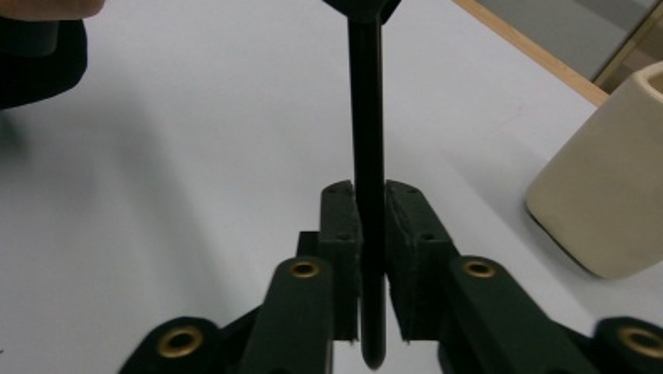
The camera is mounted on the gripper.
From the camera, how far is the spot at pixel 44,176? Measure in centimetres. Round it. 21
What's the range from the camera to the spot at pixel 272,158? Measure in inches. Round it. 10
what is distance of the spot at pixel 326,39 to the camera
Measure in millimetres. 367
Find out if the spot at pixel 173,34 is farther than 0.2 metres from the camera yes
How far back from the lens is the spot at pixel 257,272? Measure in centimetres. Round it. 19
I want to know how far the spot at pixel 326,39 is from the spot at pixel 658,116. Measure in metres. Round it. 0.28
